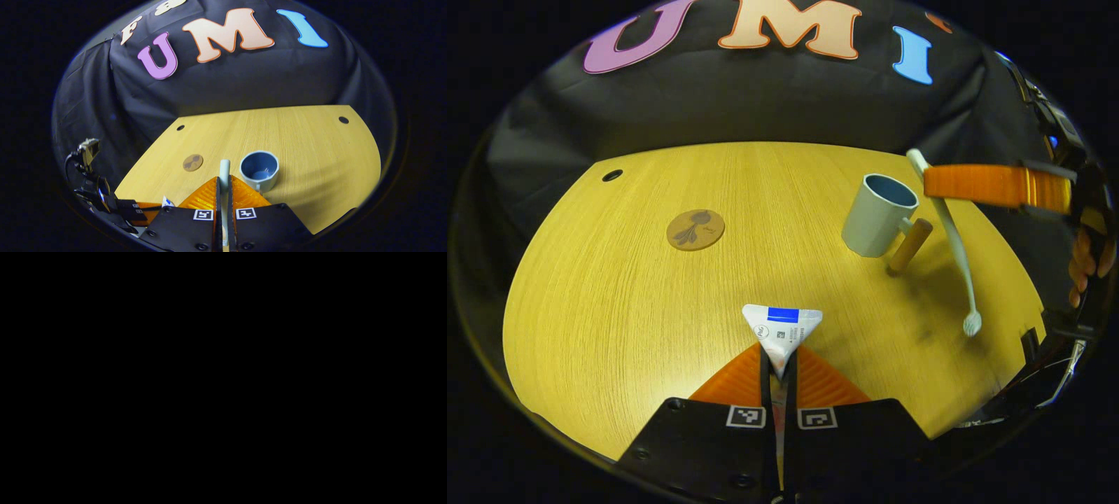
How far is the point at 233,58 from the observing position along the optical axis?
42.6 cm

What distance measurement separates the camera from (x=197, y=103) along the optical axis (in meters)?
0.65

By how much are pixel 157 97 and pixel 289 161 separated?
2.586 ft

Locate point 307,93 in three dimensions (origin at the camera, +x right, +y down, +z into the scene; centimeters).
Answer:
(40.1, -17.8, 42.3)

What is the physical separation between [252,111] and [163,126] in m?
0.66

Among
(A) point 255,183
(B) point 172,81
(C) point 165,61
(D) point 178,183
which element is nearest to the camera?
(A) point 255,183

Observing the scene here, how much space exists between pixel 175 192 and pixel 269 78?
2.040 feet

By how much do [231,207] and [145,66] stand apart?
31.28 inches

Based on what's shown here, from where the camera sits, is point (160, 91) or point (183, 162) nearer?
point (183, 162)

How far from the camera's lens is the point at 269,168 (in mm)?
241

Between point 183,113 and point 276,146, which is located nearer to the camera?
point 276,146

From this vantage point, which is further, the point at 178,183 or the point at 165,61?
the point at 165,61

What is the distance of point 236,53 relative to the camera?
0.40m

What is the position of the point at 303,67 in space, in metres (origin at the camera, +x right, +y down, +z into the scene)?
(0.347, -0.292, 0.347)

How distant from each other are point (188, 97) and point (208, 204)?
0.65 m

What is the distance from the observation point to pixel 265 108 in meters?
0.57

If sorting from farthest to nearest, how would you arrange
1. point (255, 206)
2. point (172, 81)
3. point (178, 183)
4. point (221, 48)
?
point (172, 81) > point (221, 48) > point (178, 183) > point (255, 206)

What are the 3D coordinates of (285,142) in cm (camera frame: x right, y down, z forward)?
(20.9, 6.4, 34.5)

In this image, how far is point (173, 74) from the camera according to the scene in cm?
53.1

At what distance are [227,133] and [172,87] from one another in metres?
0.45

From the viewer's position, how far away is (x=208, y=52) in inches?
16.63

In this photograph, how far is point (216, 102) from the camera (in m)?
0.61

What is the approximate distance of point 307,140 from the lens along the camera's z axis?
316 millimetres
